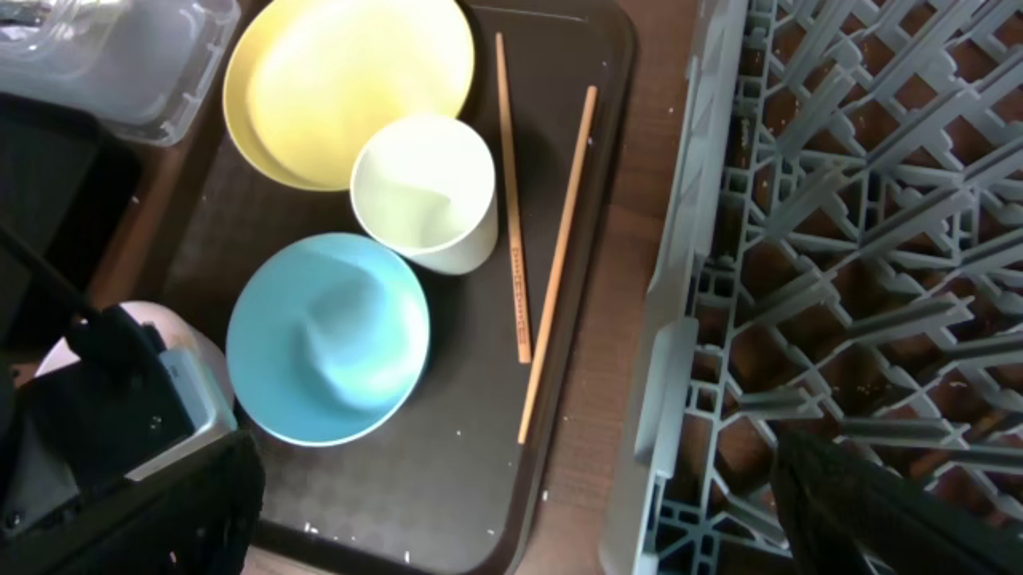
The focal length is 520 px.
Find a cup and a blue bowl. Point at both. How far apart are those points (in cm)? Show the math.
Cup: pixel (424, 198), depth: about 33.9 cm
Blue bowl: pixel (328, 333), depth: about 33.6 cm
Offset across the image: about 10.7 cm
Depth offset = 33.9 - 33.6 = 0.3 cm
Total distance = sqrt(offset across the image^2 + depth offset^2) = sqrt(10.7^2 + 0.3^2) = 10.7 cm
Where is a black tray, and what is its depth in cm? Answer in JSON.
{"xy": [409, 500], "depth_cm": 30.7}
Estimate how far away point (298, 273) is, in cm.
31.7
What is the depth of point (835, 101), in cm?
25.6
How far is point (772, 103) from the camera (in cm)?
33.0
